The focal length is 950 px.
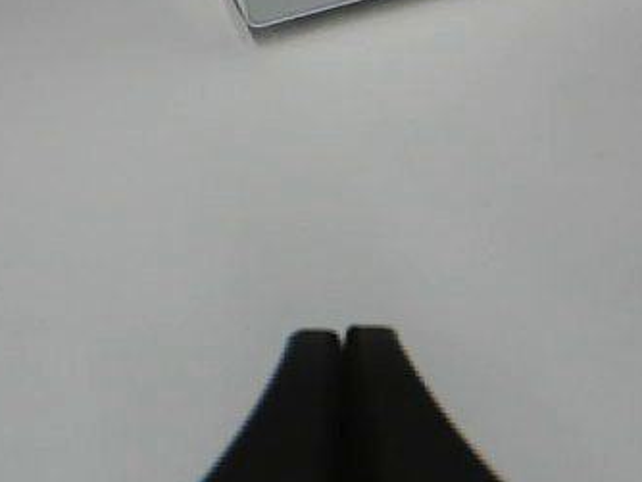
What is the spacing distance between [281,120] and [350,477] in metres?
0.394

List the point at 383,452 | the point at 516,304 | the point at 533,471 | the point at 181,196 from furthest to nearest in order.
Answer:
the point at 181,196 → the point at 516,304 → the point at 533,471 → the point at 383,452

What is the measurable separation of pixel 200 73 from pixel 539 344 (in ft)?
0.772

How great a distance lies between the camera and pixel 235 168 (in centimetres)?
46.8

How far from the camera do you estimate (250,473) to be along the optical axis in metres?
0.086

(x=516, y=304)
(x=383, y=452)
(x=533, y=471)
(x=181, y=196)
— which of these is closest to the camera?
(x=383, y=452)

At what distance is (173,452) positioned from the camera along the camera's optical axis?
1.257 ft

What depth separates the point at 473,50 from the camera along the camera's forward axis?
50.0cm

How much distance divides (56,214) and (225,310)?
10.5 cm

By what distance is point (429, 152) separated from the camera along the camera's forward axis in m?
0.461

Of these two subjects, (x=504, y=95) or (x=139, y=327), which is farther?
(x=504, y=95)

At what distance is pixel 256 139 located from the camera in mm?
479

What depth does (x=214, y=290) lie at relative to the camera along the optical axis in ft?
1.399

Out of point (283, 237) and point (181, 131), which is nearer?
point (283, 237)

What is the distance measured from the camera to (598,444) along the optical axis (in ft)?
1.206

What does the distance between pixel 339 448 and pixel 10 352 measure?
350 mm

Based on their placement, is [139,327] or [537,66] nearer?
[139,327]

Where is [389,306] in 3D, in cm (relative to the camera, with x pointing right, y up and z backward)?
(2.9, -2.8, -41.3)

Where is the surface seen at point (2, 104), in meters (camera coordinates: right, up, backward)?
(-0.171, 0.074, -0.512)

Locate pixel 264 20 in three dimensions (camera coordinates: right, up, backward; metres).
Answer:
(-0.030, 0.118, -0.499)

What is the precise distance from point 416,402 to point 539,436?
11.39 inches

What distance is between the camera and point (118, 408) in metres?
0.397

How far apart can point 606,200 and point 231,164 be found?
0.180 metres
